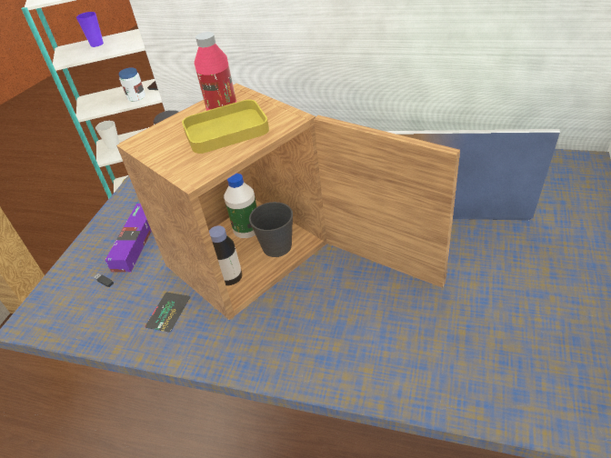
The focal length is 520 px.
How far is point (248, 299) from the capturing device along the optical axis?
0.96m

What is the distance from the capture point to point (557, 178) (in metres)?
1.14

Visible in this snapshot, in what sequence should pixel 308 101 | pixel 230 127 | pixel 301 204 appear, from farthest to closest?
pixel 308 101, pixel 301 204, pixel 230 127

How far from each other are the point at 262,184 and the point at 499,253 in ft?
1.62

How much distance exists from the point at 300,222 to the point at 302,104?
1.340ft

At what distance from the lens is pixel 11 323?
3.252 feet

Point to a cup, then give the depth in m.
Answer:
[271, 220], 1.047 m

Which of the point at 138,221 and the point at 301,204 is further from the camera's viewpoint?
the point at 138,221

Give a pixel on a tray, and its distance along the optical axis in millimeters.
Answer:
(225, 125), 874 millimeters

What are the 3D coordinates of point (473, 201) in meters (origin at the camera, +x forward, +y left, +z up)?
(1.029, -0.329, 0.055)

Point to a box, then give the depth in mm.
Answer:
[129, 242], 1076 mm

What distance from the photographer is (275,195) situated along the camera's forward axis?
3.586 ft

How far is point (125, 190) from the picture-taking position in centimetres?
127.8

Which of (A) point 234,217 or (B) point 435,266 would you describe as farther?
(A) point 234,217

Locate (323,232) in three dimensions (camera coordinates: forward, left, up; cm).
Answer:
(103.4, -3.5, -0.6)

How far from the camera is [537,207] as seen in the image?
107.6 cm

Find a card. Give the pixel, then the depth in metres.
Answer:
[167, 312], 0.971 metres

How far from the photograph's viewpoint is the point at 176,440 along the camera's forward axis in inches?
65.18

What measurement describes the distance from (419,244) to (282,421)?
1.00 metres

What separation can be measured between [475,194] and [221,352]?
56.1 cm

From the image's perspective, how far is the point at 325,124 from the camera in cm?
85.9
